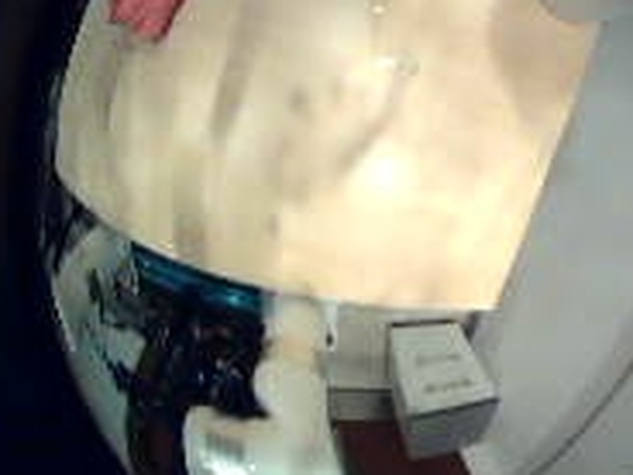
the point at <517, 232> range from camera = 339 mm
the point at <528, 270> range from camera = 807 mm
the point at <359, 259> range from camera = 403 mm
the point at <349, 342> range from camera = 1512 mm
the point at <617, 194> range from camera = 371 mm
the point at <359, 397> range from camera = 1725 mm
